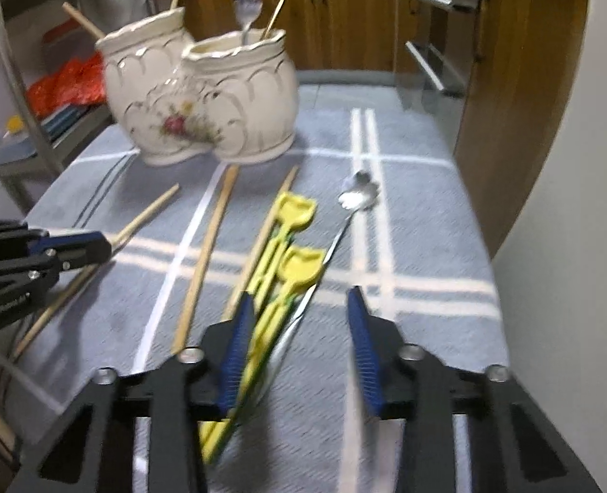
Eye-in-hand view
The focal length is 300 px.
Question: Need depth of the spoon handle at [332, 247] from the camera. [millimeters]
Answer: 175 millimeters

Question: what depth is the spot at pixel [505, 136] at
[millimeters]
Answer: 365 millimeters

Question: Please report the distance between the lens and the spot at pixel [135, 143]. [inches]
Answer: 8.9 inches

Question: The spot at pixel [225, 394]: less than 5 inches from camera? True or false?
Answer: true

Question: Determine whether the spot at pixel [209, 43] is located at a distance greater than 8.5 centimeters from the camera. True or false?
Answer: true

